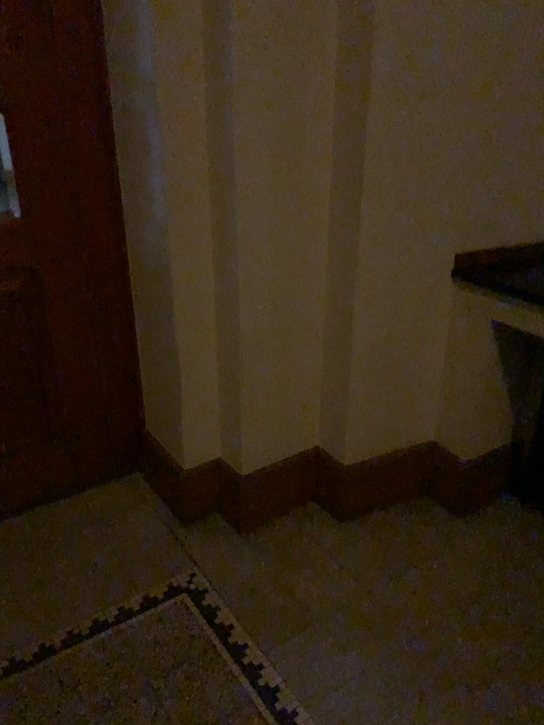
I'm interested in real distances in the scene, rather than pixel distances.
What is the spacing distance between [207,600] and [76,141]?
1.51m

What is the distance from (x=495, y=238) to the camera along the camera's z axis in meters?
2.06

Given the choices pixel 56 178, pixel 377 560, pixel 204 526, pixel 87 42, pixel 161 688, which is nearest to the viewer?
pixel 161 688

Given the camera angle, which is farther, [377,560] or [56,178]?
[377,560]

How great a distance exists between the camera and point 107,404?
7.58 feet

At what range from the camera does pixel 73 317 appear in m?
2.11

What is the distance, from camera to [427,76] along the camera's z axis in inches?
67.1

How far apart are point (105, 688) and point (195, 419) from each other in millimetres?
858

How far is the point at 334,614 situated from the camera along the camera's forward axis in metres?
1.84

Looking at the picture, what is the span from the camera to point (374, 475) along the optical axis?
2.22 meters

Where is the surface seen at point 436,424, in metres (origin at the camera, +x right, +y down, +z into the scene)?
(0.62, 0.26, 2.23)

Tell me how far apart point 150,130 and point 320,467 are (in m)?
1.32

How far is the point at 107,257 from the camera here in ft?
6.85

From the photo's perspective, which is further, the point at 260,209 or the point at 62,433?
the point at 62,433

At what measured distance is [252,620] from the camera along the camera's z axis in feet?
5.95

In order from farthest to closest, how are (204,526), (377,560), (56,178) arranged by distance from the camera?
(204,526) > (377,560) > (56,178)

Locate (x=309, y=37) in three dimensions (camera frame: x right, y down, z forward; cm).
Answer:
(10, -87, 165)

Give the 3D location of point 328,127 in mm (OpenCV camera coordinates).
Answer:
(174, -682, 1799)

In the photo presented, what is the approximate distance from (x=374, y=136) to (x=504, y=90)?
48 centimetres

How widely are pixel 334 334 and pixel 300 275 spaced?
0.27m

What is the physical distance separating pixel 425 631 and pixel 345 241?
1206mm

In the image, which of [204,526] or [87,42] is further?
[204,526]

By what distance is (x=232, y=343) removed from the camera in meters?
1.90
